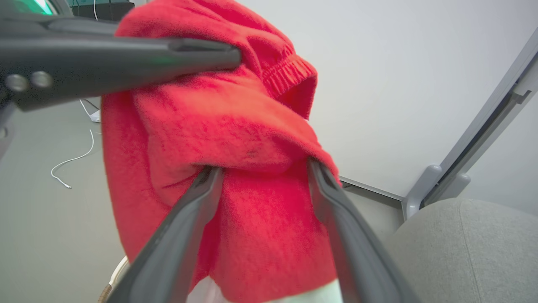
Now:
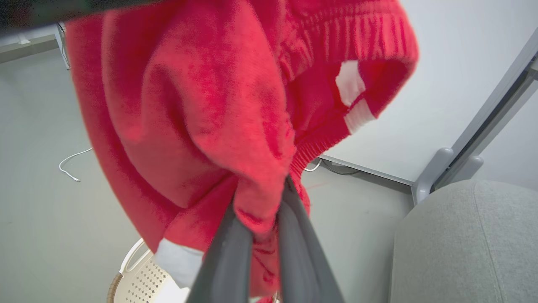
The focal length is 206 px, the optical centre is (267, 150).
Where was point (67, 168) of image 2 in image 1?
[58, 174]
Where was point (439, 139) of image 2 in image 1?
[428, 157]
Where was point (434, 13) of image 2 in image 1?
[423, 38]
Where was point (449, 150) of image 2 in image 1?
[438, 167]
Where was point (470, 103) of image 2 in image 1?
[457, 124]
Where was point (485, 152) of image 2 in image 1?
[471, 171]
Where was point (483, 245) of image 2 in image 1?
[467, 263]
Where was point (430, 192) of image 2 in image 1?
[420, 207]
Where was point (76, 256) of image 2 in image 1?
[64, 266]
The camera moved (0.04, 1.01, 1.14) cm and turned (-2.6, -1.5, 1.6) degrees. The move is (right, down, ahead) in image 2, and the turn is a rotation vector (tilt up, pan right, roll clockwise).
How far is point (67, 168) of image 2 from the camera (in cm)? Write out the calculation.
In image 1: (58, 174)
Lens distortion: too large to triangulate
Estimated depth ≈ 76.8 cm
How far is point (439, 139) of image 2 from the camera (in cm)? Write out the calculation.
In image 1: (428, 157)
Lens distortion: too large to triangulate
Estimated depth ≈ 57.4 cm
